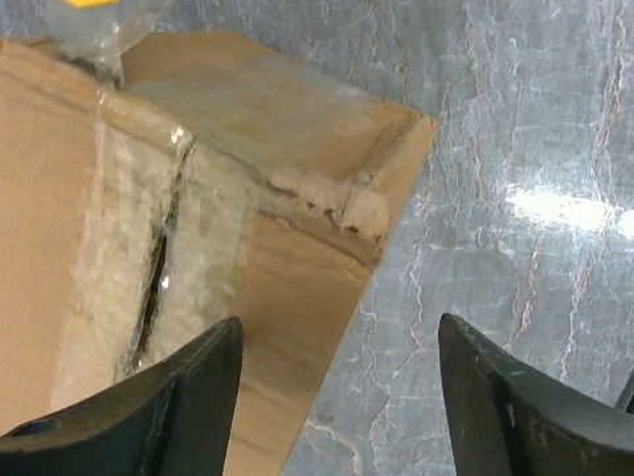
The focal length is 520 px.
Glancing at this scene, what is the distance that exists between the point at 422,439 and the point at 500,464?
245 millimetres

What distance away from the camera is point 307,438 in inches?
13.19

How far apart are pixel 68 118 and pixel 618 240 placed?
242mm

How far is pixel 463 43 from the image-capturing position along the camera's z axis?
236mm

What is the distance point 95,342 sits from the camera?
16.3 centimetres

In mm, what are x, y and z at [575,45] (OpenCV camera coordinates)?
(114, -85, 225)

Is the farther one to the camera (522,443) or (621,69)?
(621,69)

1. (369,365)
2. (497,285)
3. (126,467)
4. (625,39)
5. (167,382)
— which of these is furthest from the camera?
(369,365)

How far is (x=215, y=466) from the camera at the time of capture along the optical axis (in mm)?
119

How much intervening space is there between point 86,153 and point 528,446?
129 millimetres

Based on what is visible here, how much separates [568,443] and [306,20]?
22.9cm

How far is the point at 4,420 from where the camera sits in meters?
0.186

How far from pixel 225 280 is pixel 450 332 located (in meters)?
0.068

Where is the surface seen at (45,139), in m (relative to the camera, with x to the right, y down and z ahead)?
(-0.075, -0.027, 0.148)

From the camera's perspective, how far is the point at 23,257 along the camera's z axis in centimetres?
16.3

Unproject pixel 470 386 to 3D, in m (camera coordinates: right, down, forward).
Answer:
(0.033, 0.032, 0.110)

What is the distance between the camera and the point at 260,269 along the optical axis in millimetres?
158

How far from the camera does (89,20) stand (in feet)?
0.438

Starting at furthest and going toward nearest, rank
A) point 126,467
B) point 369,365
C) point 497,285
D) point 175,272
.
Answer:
point 369,365
point 497,285
point 175,272
point 126,467

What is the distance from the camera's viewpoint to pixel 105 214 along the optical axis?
5.82 inches

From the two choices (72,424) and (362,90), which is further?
(362,90)

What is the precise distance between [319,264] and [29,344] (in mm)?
100

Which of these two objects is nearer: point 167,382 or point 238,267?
point 167,382
